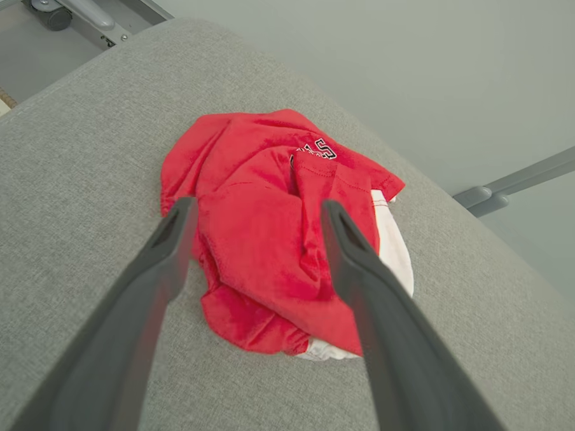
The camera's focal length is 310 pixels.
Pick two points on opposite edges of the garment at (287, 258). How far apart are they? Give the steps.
Physical span ≈ 18.4 cm
Edges: (278, 110), (294, 355)
Span in the image = sqrt((294 - 278)^2 + (355 - 110)^2) = 246 px
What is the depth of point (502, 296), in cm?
31.5
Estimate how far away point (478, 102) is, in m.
0.528
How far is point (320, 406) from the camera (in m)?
0.206
